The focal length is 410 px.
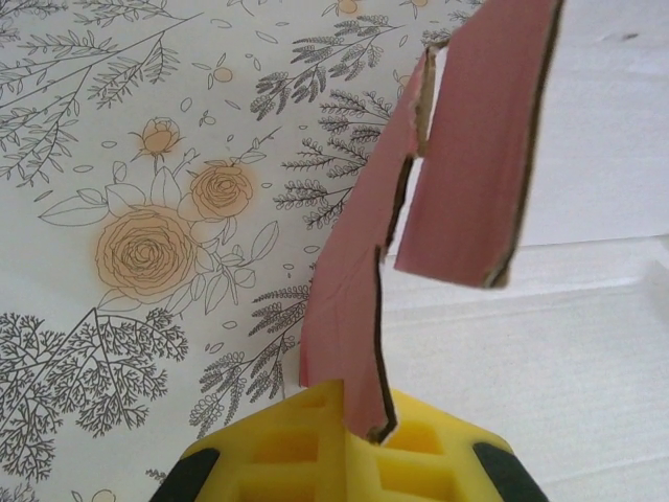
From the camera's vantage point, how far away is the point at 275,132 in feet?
0.65

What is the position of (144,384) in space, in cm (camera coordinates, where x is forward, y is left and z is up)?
(15.2, 7.3, -5.0)

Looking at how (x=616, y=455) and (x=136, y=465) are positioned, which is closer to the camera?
(x=136, y=465)

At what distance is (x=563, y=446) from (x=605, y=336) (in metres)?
0.06

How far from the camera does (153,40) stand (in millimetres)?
204

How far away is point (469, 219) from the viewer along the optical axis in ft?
0.19

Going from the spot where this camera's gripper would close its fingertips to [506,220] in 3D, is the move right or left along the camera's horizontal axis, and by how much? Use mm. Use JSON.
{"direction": "right", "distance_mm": 19}

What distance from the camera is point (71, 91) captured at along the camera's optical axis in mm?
186

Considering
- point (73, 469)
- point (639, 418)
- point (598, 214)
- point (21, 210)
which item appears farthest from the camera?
point (598, 214)

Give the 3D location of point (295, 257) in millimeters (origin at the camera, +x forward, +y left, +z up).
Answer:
(180, 19, -3)

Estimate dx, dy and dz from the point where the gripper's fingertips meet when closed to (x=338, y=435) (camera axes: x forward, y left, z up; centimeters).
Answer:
(-2.6, 0.2, 0.4)

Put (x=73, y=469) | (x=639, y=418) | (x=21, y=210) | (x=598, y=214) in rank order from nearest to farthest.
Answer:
(x=73, y=469)
(x=21, y=210)
(x=639, y=418)
(x=598, y=214)

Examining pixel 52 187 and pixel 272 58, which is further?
pixel 272 58

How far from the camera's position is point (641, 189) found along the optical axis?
0.22 meters

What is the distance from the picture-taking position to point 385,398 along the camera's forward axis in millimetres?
63

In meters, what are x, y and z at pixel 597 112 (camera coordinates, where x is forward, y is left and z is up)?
(0.221, -0.142, 0.076)

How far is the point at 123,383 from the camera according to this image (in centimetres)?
15.1

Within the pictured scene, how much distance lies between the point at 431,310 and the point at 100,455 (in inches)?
5.51

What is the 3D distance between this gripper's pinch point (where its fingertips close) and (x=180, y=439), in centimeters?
8.8

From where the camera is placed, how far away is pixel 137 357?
6.09 inches

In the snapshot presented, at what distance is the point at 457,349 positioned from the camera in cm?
17.9

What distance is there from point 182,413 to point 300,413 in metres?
0.10

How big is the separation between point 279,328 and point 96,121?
4.95 inches

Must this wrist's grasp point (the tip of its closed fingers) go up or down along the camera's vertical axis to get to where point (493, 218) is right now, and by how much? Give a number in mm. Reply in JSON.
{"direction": "up", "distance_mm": 39}

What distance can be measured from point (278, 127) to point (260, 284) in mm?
80

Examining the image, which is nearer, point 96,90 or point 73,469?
point 73,469
